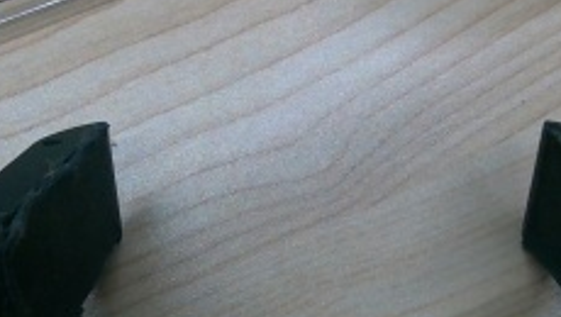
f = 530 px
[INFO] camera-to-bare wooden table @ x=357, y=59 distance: 123 millimetres.
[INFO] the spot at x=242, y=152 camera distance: 113 millimetres.
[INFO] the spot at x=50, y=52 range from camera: 123 millimetres.
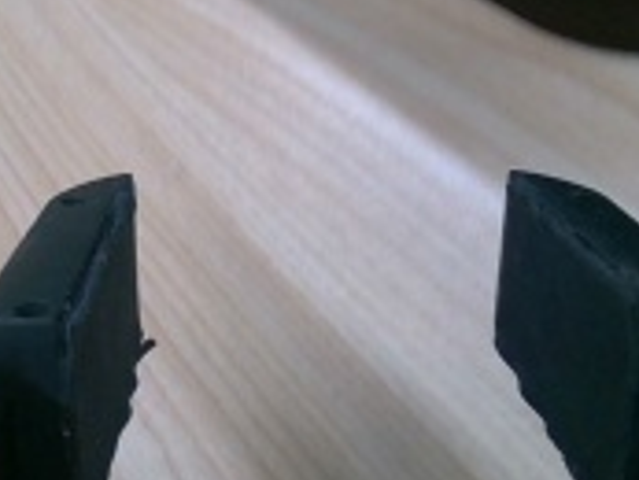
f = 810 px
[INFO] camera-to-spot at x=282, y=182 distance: 155 millimetres.
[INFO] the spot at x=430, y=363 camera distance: 137 millimetres.
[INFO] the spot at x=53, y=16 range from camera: 182 millimetres.
